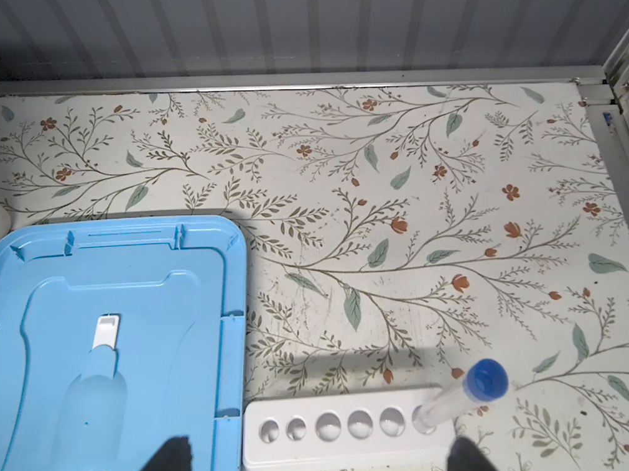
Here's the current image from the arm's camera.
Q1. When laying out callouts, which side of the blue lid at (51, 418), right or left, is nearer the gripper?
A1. Right.

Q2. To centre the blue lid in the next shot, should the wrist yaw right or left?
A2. Left.

